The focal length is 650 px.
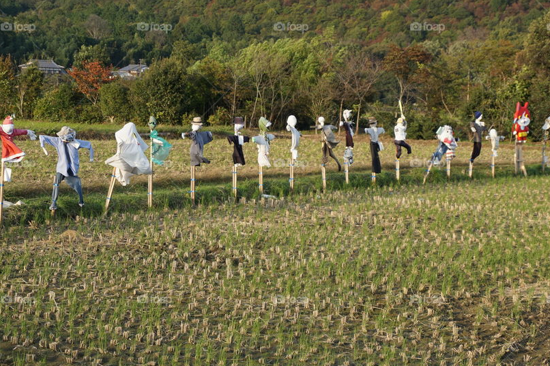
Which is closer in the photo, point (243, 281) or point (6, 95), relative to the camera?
point (243, 281)

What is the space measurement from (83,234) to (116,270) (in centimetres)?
197

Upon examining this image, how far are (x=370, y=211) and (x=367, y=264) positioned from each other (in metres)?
3.77

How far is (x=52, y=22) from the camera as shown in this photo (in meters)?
65.3

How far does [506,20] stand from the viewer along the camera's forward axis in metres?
62.6

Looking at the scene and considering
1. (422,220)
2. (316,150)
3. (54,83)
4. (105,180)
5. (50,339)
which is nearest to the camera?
(50,339)

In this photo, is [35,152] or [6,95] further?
[6,95]

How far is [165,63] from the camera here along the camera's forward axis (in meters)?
33.1

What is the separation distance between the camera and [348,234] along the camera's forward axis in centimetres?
1008

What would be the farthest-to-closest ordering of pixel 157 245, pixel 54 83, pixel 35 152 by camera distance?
pixel 54 83, pixel 35 152, pixel 157 245

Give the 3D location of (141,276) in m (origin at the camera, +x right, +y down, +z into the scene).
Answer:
(-1.56, 1.09, 7.59)

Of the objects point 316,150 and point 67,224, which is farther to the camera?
point 316,150

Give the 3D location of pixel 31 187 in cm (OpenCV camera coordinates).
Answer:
(-463, 8, 1231)

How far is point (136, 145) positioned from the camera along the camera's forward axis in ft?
35.7

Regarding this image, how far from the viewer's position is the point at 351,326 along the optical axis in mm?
6262

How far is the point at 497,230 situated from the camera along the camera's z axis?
34.8ft

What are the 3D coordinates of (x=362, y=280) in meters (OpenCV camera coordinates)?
(1.04, 1.16, 7.68)

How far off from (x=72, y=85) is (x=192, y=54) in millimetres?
14803

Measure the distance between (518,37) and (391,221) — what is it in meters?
45.7

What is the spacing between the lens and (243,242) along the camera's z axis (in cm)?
932

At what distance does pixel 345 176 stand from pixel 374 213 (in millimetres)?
3616

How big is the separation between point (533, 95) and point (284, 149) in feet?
52.7

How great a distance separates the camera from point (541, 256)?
28.7ft
